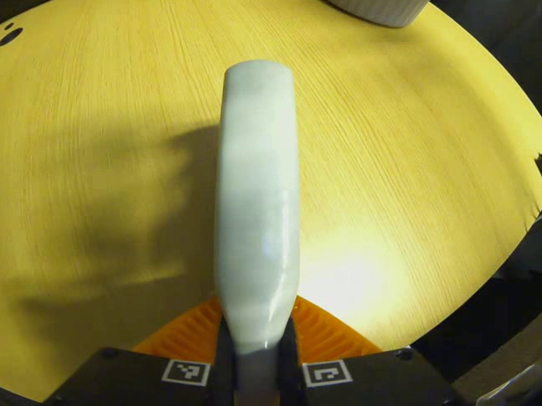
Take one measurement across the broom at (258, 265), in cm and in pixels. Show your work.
Actual span ~ 3.1 cm
Edge pixels: (214, 265), (299, 265)
Apparent span = 299 - 214 = 85 px
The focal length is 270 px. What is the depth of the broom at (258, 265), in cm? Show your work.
Distance from the camera = focal length * actual span / apparent span = 270 * 3.1 / 85 = 9.8 cm
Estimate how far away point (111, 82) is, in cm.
20.1
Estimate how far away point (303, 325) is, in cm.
9.5
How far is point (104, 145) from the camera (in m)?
0.182
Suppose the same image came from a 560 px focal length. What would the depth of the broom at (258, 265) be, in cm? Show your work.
Distance from the camera = focal length * actual span / apparent span = 560 * 3.1 / 85 = 20.4 cm
